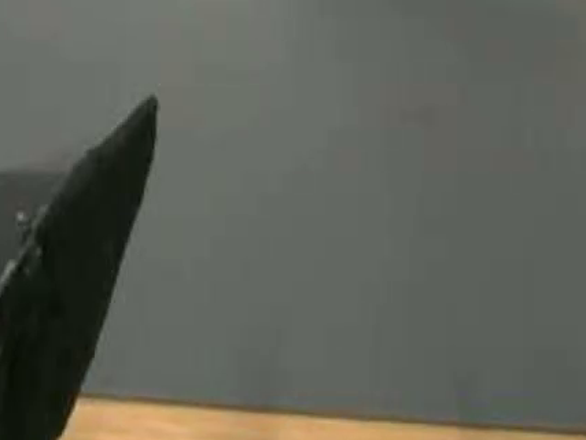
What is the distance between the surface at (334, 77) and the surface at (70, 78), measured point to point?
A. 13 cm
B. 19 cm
A. 13 cm
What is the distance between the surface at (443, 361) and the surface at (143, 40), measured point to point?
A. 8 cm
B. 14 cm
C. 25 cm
C. 25 cm
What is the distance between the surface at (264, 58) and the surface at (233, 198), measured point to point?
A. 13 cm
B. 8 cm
A. 13 cm
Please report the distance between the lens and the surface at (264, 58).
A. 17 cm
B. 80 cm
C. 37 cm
C. 37 cm
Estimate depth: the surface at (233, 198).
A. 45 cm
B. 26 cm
B. 26 cm
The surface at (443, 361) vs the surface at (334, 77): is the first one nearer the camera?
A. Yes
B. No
A. Yes
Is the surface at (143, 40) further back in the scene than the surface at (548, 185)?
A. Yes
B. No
A. Yes
